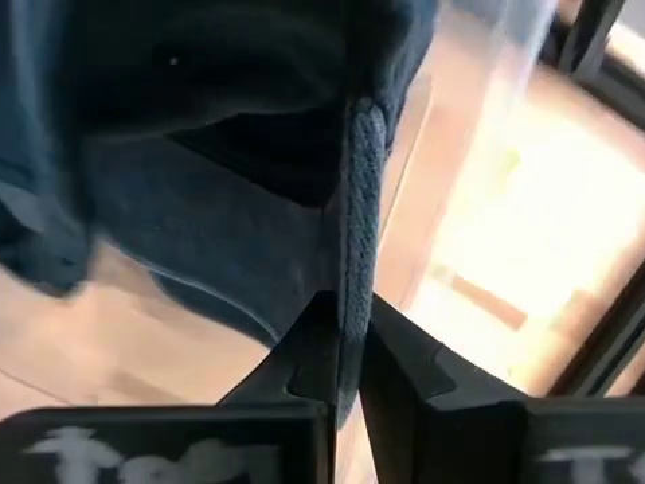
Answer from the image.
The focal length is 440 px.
Q1. How far off is point x=360, y=351 from whoever took this picture?
A1. Its depth is about 3.5 inches.

Q2. Is point x=518, y=133 set back farther from the camera than point x=286, y=176? Yes or no?
A2. Yes.

Q3. What's the camera's distance to point x=19, y=408?
A3. Point x=19, y=408 sits about 11.7 inches away.

Q4. Find the depth of point x=85, y=328.
A4. That's 11.4 inches.

Q5. Please tell me the depth of point x=229, y=365 as seen from the camera.
A5. That's 11.8 inches.

Q6. the depth at point x=567, y=283?
A6. 11.9 inches or so.

Q7. Please compute the straight-line distance between point x=229, y=365 and point x=19, y=408.
A7. Just about 5.9 inches.

Q8. what is distance between point x=360, y=351 and point x=85, y=328
A8. It comes to 10.4 inches.

